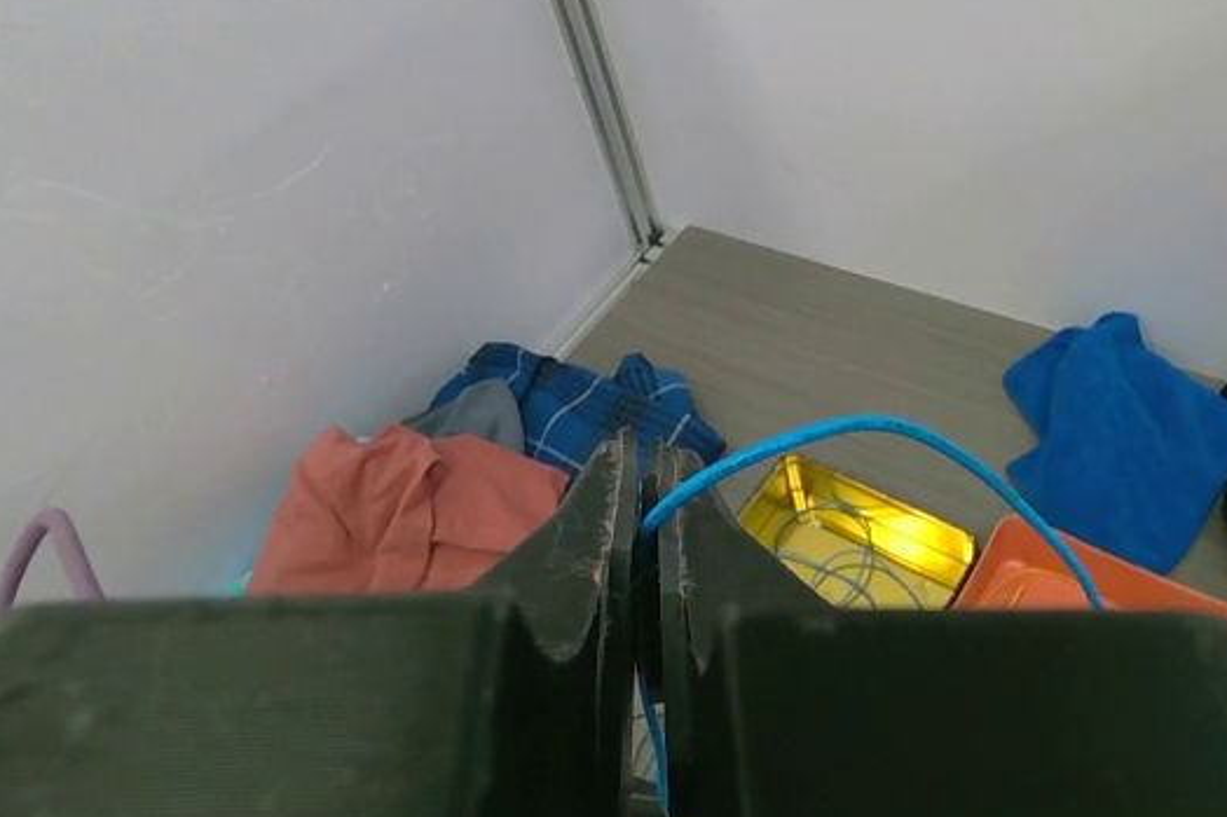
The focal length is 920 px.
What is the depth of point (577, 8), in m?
0.869
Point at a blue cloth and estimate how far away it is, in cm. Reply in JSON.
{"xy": [1129, 464], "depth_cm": 67.5}
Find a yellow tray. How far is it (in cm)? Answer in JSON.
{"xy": [813, 516], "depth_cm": 74.6}
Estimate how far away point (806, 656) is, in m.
0.036
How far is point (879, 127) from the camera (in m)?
0.780
